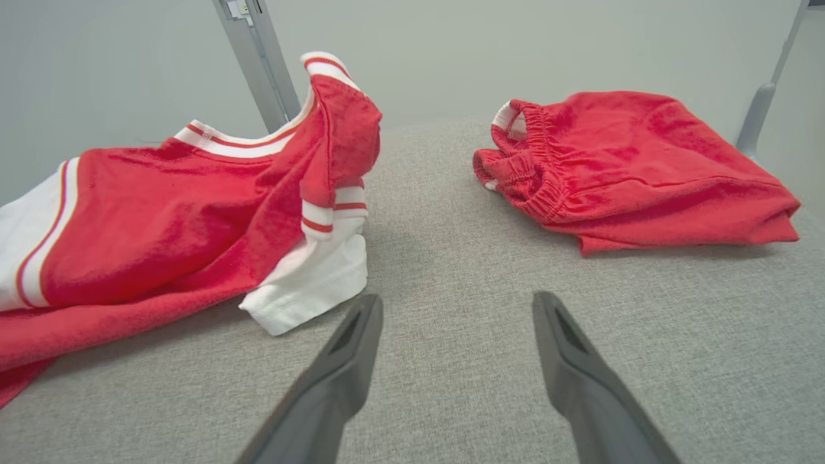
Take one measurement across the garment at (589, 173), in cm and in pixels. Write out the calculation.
True size ≈ 19.0 cm
Opposite edges: (481, 181), (754, 162)
Size in pixels = √((754 - 481)² + (181 - 162)²) = 274 px
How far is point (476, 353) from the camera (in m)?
0.197
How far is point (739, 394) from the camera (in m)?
0.174
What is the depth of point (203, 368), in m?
0.203
